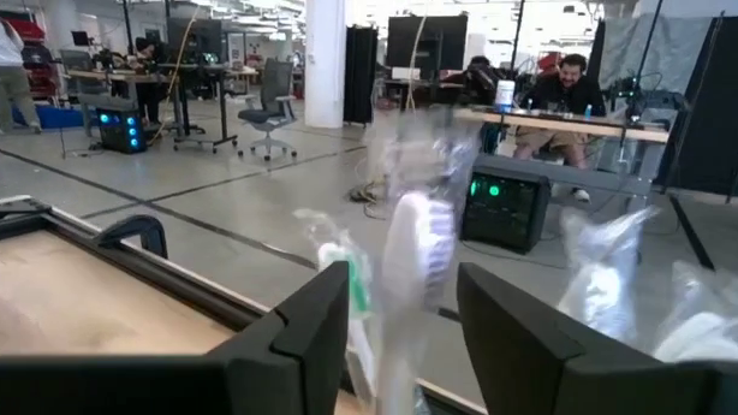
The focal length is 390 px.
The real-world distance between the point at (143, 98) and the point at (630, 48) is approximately 17.8 ft.
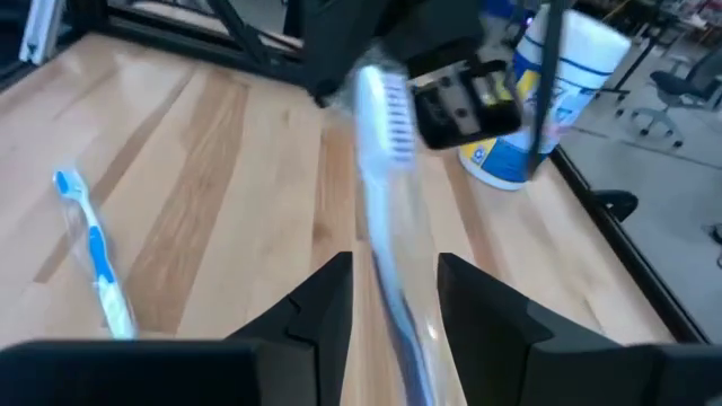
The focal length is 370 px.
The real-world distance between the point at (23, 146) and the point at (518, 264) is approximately 1.6 ft.
